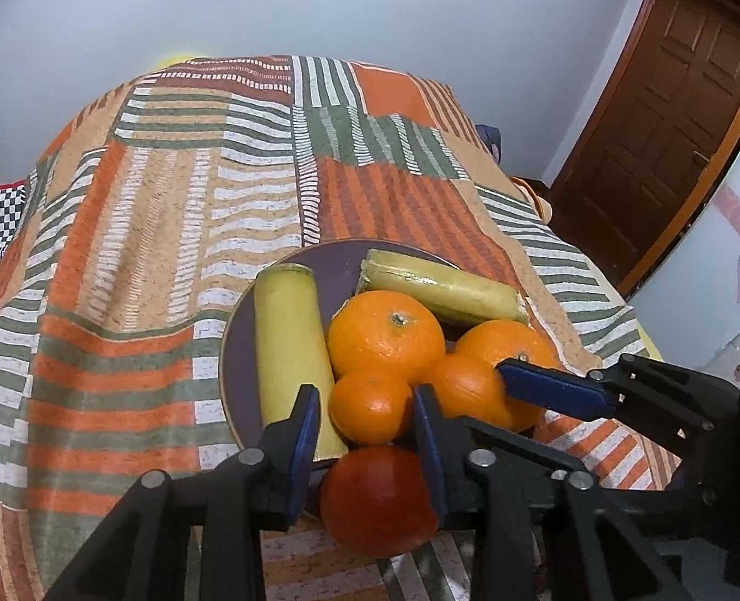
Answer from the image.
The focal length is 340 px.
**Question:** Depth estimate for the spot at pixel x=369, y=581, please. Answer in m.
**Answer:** About 0.115 m

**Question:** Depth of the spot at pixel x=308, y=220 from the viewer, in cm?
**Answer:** About 25.5 cm

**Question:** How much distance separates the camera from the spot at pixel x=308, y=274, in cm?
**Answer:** About 18.2 cm

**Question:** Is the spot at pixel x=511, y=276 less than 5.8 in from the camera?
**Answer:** No

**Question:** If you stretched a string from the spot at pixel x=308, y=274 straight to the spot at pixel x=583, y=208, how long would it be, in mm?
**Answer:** About 2107 mm

